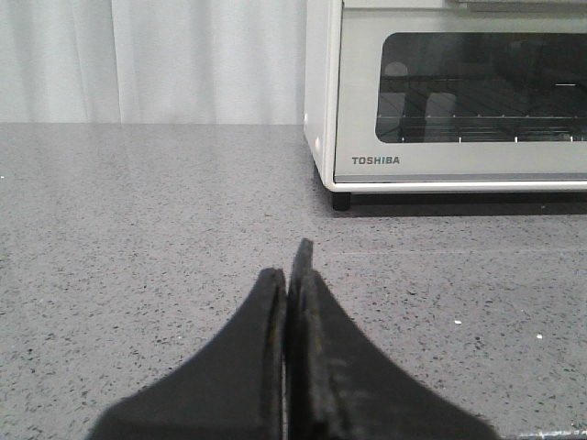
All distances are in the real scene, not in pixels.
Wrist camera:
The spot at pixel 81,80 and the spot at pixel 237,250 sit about 0.55 meters from each other.
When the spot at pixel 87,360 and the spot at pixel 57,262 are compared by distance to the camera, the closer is the spot at pixel 87,360.
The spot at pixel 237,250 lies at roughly 0.34 meters from the camera.
